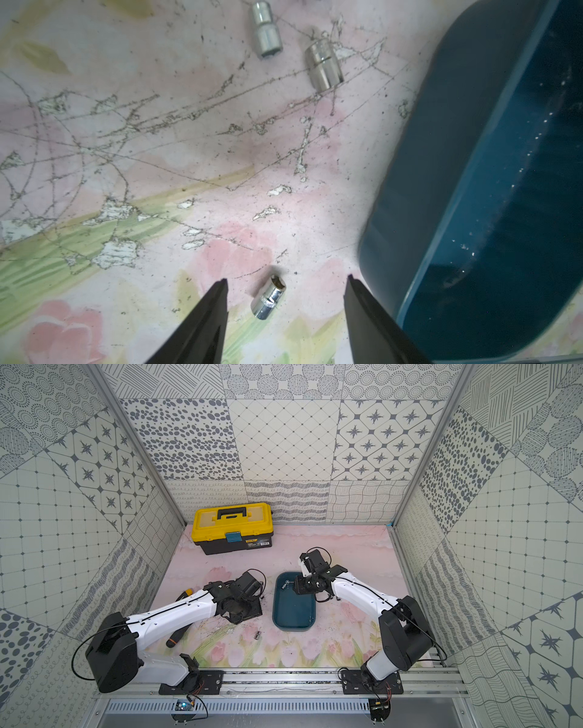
left-right and up-down from the tool axis to the small socket at (268,301) (meters): left 0.015; down 0.068
the small socket at (268,301) depth along approach from fingertips (meters): 0.041
